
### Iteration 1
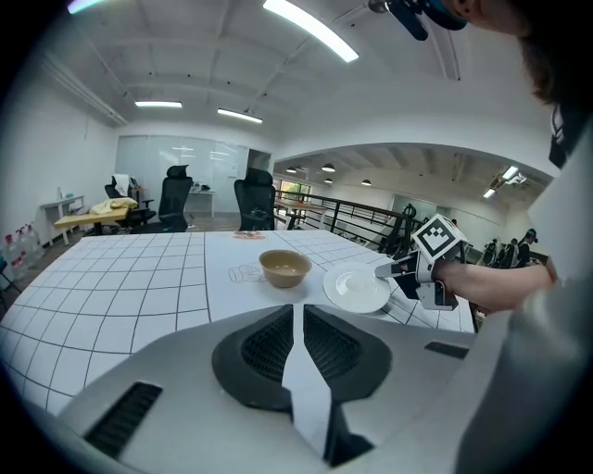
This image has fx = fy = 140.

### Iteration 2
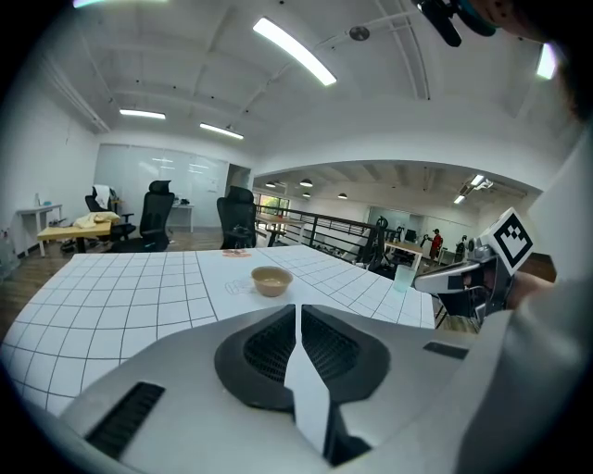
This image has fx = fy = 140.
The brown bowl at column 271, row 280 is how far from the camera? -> 42.0 cm
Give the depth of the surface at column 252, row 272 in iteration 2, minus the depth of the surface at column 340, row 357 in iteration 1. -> 30.5 cm
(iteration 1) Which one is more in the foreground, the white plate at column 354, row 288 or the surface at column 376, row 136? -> the white plate at column 354, row 288
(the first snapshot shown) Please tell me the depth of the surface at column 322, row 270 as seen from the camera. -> 38.8 cm
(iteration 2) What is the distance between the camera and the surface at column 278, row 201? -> 583.5 cm
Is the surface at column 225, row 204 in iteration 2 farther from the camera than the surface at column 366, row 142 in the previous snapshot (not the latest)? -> no
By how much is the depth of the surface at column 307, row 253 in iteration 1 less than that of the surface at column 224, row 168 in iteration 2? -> 382.7 cm
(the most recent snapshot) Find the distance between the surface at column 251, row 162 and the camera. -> 482.1 cm
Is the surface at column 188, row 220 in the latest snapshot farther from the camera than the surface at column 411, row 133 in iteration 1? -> yes
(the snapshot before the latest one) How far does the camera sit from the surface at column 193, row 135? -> 313.1 cm
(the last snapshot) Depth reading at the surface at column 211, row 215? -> 439.8 cm
